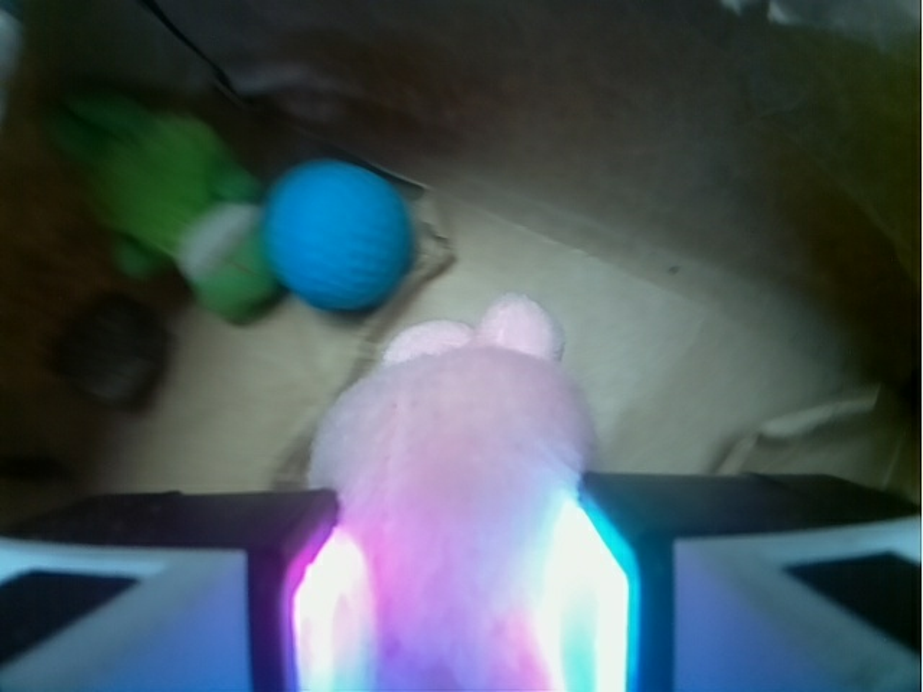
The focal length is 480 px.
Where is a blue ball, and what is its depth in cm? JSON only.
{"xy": [338, 224], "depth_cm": 11.9}
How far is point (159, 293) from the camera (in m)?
0.167
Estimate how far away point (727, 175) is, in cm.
12.5
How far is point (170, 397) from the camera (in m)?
0.163
